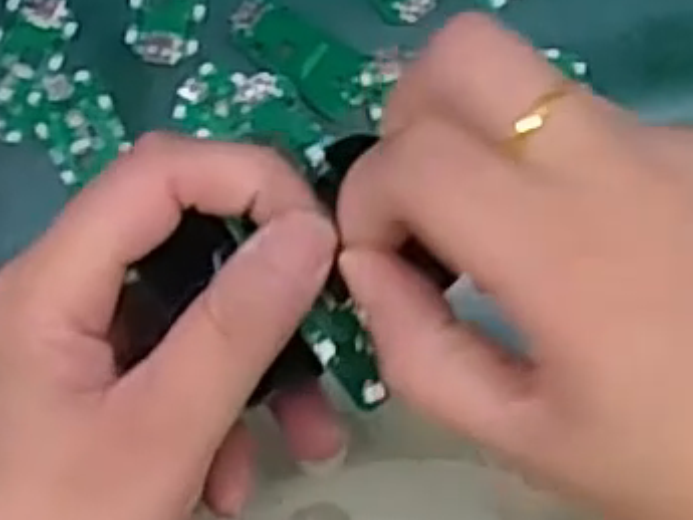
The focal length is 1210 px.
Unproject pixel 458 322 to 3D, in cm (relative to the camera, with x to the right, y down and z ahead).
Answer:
(2.2, 1.2, 23.9)

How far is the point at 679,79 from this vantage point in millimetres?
537

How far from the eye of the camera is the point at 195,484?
234 millimetres

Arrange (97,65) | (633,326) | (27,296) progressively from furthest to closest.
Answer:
(97,65) → (27,296) → (633,326)

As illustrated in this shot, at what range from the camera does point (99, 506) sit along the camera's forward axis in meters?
0.227

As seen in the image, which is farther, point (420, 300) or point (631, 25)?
point (631, 25)

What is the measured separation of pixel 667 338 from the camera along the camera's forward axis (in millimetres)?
211

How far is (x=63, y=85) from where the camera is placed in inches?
20.17

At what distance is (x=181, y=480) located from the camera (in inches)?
9.15

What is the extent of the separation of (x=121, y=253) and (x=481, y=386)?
0.249ft

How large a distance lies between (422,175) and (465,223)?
1.2 centimetres

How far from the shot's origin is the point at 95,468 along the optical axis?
22.6cm

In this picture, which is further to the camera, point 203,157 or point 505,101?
point 203,157

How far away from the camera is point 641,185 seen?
213 millimetres

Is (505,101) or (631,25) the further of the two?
(631,25)

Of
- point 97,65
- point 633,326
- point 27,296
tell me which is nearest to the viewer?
point 633,326

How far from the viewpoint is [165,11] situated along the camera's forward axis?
51.7cm

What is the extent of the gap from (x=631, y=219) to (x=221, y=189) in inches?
3.29

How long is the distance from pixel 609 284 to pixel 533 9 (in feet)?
1.142

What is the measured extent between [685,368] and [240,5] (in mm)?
351

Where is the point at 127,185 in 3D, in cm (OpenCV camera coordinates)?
(-4.4, -1.5, 24.3)

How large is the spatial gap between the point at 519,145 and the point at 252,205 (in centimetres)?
6.2

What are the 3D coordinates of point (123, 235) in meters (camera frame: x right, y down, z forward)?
(-0.044, -0.005, 0.243)
